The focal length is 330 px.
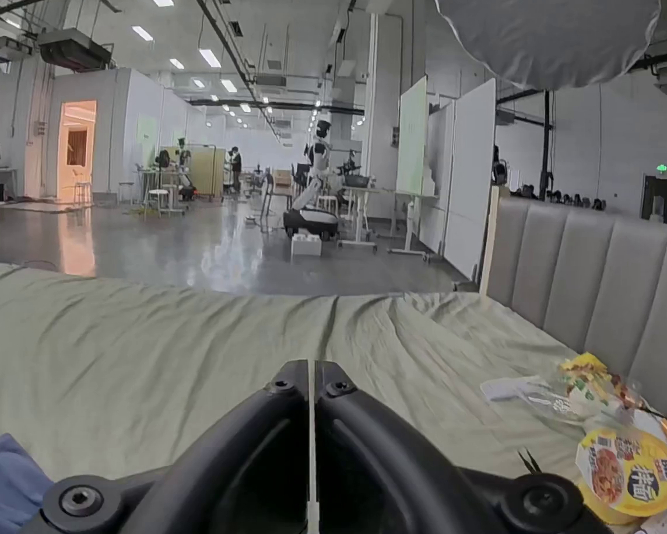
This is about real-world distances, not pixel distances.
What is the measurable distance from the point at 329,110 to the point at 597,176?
6.270 m

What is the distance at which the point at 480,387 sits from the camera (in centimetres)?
59.2

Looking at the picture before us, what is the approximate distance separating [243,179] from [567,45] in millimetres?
6917

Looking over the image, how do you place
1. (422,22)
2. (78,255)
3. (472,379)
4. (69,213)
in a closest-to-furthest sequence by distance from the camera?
(472,379)
(78,255)
(69,213)
(422,22)

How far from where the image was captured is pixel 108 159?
5.626 meters

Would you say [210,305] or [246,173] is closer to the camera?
[210,305]

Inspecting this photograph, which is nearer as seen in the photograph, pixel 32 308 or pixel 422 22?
pixel 32 308

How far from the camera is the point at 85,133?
216.79 inches

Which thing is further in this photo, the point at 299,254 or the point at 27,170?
the point at 27,170

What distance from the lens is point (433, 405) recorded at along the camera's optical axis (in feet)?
1.788

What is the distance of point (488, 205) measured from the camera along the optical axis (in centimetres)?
245.5

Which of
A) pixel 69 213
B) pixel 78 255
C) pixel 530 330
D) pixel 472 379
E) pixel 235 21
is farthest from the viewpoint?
pixel 235 21

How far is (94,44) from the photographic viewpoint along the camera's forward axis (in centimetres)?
445.8

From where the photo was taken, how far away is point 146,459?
0.354m

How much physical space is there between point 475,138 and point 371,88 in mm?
3610

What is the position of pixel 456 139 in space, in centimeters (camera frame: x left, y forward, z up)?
(-130.6, 312.2, 129.3)

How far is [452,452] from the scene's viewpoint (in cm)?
43.7

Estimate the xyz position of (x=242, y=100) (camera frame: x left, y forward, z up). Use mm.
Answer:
(2072, 6727, 3781)

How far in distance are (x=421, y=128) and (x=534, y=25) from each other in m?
2.954

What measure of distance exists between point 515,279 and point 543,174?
644 mm

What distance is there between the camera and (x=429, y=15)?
557.0 cm

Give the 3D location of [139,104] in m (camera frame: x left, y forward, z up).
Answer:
(4.265, 5.790, 3.451)

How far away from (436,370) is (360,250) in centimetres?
333.6
